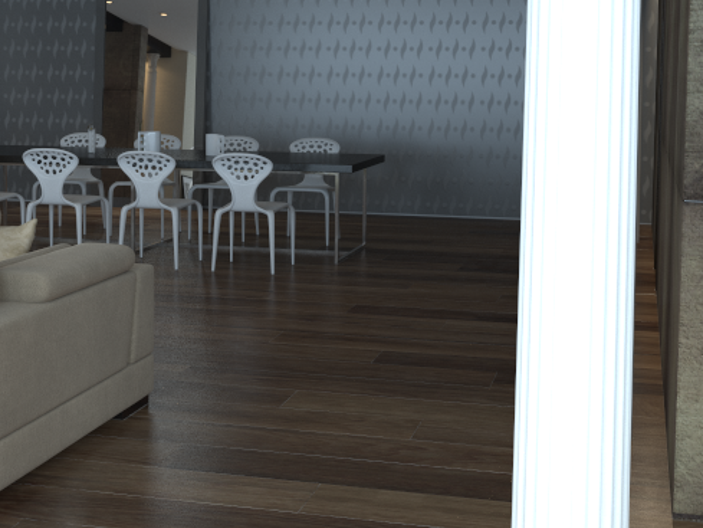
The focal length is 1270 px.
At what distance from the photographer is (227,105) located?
12.7 metres

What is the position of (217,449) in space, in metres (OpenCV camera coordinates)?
(-0.49, 0.68, 4.74)

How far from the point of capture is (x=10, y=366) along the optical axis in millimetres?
4076

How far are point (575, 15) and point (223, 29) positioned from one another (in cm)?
1096

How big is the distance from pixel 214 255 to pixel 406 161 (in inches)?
155

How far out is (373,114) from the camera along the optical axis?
12351 millimetres

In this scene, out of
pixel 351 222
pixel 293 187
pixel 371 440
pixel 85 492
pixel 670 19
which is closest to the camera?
pixel 85 492

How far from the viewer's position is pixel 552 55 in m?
1.91

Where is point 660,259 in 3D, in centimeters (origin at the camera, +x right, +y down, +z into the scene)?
(170, -3, 717)

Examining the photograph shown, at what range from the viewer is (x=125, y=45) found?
501 inches

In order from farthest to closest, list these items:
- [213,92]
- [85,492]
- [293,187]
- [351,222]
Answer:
[213,92] → [351,222] → [293,187] → [85,492]

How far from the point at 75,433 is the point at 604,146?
3.12 meters

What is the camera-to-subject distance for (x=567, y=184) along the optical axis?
192 centimetres

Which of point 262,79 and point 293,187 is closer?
point 293,187

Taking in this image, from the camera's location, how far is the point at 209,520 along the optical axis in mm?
4007

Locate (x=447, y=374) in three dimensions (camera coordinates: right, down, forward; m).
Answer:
(0.44, 0.51, 5.97)

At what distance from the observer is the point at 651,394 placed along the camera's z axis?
5.68m

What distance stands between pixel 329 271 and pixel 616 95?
7.05 m

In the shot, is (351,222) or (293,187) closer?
(293,187)

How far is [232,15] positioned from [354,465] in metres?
8.62

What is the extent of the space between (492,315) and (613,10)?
559 cm

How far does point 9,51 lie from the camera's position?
13093mm
